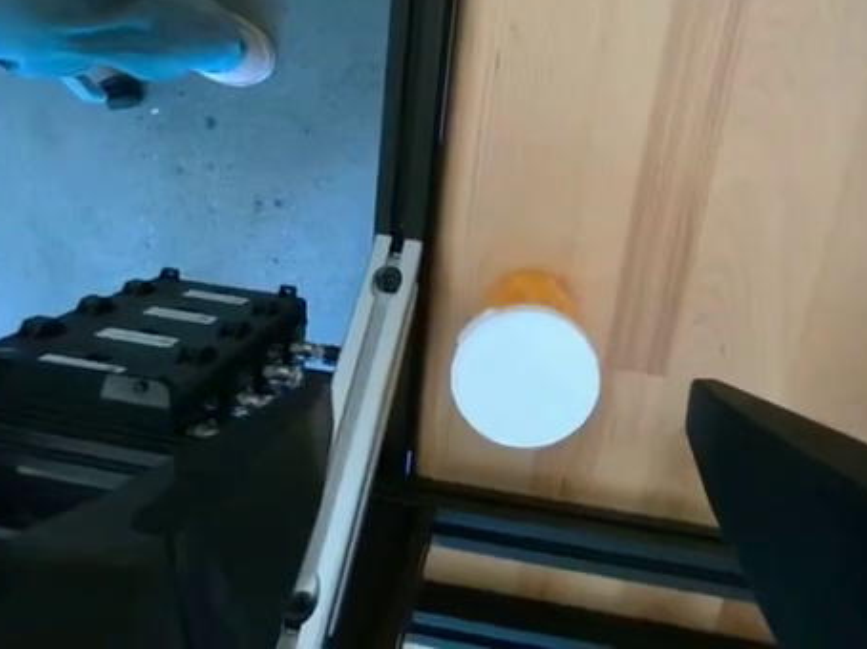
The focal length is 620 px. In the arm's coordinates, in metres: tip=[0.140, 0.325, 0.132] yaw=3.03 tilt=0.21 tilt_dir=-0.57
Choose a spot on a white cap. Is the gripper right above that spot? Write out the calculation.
White cap: pixel (526, 363)
Where the gripper would land: (557, 257)
Gap right in the image ≈ -0.006 m
Gap up in the image ≈ -0.020 m
Image right, in the arm's axes = (cos(yaw), sin(yaw)) = (cos(3.03), sin(3.03)) = (-0.994, 0.111)
Image up, in the arm's axes = (-sin(yaw), cos(yaw)) = (-0.111, -0.994)
Move = gap right × image right + gap up × image up = -0.006 × (-0.994, 0.111) + (-0.020) × (-0.111, -0.994) = (0.008, 0.019) m
New position = tip + move = (0.140, 0.325) + (0.008, 0.019) = (0.148, 0.344) m
Distance to move = √(0.008² + 0.019²) = 0.021 m
Lined up (within 0.02 m)? 0.021 ≥ 0.02, so no
